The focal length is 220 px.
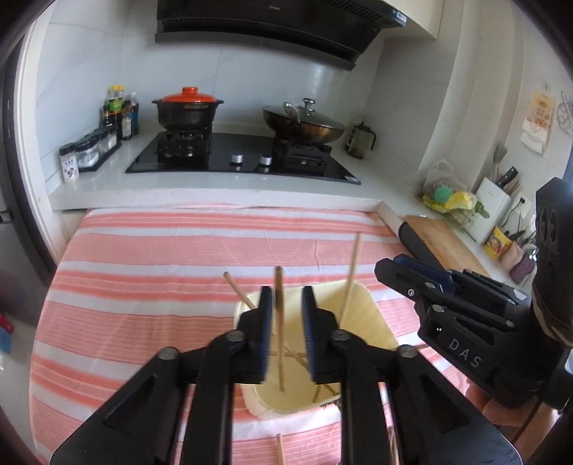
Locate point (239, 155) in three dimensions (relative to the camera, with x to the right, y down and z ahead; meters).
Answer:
(-0.134, -0.241, 0.613)

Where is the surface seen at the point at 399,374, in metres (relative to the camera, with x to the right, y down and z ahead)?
(0.042, 0.051, 0.061)

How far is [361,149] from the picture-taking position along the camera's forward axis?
1.034 metres

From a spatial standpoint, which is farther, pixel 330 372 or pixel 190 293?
pixel 190 293

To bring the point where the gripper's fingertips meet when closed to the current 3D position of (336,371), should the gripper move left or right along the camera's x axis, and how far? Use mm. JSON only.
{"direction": "right", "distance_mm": 20}

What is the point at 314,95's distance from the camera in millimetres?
922

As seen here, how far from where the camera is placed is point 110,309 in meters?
0.263

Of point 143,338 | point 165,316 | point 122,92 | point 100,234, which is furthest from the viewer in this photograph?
point 122,92

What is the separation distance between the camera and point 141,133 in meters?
0.776

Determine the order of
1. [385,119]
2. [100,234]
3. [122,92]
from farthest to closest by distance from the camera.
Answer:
[385,119], [122,92], [100,234]

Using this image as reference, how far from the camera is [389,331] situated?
215 millimetres

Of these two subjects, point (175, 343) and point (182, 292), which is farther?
point (182, 292)

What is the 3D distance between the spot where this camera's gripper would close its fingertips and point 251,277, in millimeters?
276

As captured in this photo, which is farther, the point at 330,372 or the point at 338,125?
the point at 338,125

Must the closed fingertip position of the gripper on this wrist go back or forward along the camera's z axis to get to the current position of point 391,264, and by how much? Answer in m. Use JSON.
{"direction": "forward", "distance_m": 0.021}

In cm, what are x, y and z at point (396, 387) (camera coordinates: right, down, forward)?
(4.2, 5.6, 6.1)

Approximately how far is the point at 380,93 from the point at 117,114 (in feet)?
4.028

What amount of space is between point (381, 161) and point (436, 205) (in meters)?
0.358

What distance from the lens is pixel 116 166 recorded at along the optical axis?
508mm

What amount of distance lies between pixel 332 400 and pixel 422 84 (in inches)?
42.04

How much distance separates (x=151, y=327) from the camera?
10.56 inches

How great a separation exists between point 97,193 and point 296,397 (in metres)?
0.609

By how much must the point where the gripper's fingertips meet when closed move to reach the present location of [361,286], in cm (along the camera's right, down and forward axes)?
(9.7, 2.8, 13.1)

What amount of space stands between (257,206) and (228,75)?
0.691 m

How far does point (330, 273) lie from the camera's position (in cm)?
44.4

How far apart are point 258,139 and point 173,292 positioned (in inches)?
30.34

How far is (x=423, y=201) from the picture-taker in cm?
78.0
